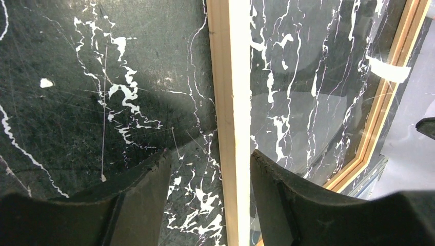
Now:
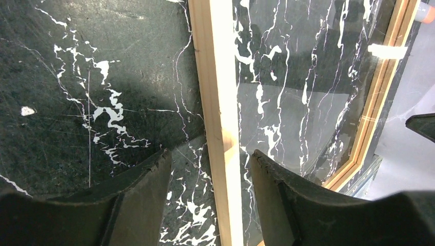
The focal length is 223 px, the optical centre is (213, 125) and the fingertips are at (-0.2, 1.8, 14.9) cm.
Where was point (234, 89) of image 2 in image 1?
[247, 73]
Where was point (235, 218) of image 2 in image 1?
[242, 208]
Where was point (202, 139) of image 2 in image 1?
[213, 125]
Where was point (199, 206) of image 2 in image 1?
[207, 194]
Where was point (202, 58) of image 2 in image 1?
[217, 40]
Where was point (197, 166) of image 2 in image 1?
[207, 152]
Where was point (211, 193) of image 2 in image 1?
[219, 181]
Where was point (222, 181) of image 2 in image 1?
[231, 168]
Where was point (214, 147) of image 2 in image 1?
[225, 133]
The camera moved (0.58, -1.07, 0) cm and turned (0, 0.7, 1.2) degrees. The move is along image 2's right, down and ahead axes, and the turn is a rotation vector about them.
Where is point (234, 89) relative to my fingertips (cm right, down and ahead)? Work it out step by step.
In image 1: (247, 73)
Lens distortion: small
Without the rotation = (247, 73) rotated by (0, -0.7, -1.2) degrees = (243, 72)
Shift in y = 72 − 89 = -17 px
Pixels from centre = 72 − 125 = -53 px
Depth = (focal length × move down − pixels from centre × move ahead) / shift = (223 × (-1.07) − (-53) × 0) / (-17) = (-238.61 − 0) / (-17) = -238.61 / (-17) = 14.0 cm
Right of the camera = (x − centre x) × depth / focal length = (234 − 213) × 14.0 / 223 = 1.3 cm
Down from the camera = (y − centre y) × depth / focal length = (89 − 125) × 14.0 / 223 = -2.3 cm
Offset = (right, down, depth) − fingertips = (1.3, -2.3, 14.0) − (-0.2, 1.8, 14.9) = (1.5, -4.1, -0.9) cm
Would closing now pinch that exact spot? no
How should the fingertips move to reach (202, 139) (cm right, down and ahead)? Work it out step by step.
In image 1: (213, 125)
Lens distortion: small
Without the rotation = (213, 125) rotated by (0, -0.7, -1.2) degrees = (210, 125)
Shift in y = 125 − 139 = -14 px
Pixels from centre = 125 − 125 = 0 px
Depth = (focal length × move down − pixels from centre × move ahead) / shift = (223 × (-1.07) − 0 × 0) / (-14) = (-238.61 − 0) / (-14) = -238.61 / (-14) = 17.0 cm
Right of the camera = (x − centre x) × depth / focal length = (202 − 213) × 17.0 / 223 = -0.8 cm
Down from the camera = (y − centre y) × depth / focal length = (139 − 125) × 17.0 / 223 = 1.1 cm
Offset = (right, down, depth) − fingertips = (-0.8, 1.1, 17.0) − (-0.2, 1.8, 14.9) = (-0.6, -0.7, 2.1) cm
Would closing now pinch that exact spot? no
